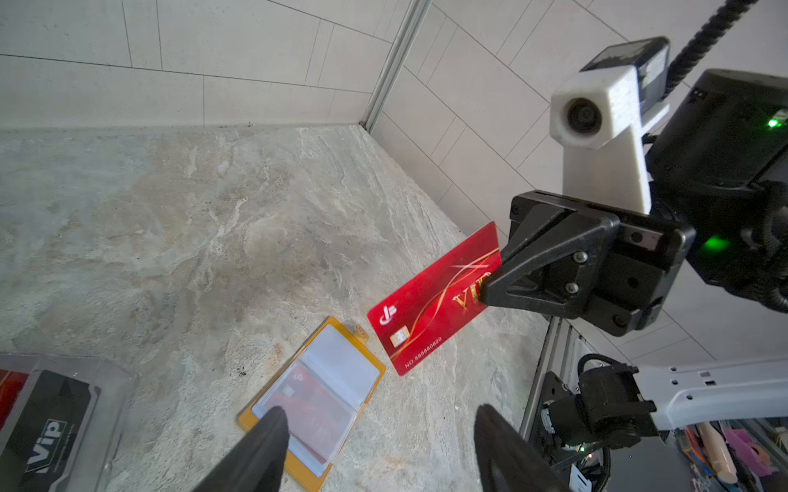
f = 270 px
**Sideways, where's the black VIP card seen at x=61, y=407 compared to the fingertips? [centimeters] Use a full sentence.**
The off-center distance of the black VIP card seen at x=61, y=407 from the gripper centerline is 23.6 cm to the left.

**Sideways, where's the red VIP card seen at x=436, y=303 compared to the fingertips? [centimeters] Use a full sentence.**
The off-center distance of the red VIP card seen at x=436, y=303 from the gripper centerline is 3.4 cm to the right.

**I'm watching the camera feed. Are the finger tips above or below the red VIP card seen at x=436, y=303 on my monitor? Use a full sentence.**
The finger tips appear below the red VIP card seen at x=436, y=303 in the image.

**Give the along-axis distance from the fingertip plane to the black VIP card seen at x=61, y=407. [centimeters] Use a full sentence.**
The fingertips would draw level with the black VIP card seen at x=61, y=407 after a forward move of 7.9 cm.

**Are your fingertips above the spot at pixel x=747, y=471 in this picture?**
Yes.

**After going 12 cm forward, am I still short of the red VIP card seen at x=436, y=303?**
no

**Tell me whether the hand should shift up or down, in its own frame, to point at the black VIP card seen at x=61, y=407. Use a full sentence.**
To aim directly at the black VIP card seen at x=61, y=407, the end effector must shift, in its own frame, down.

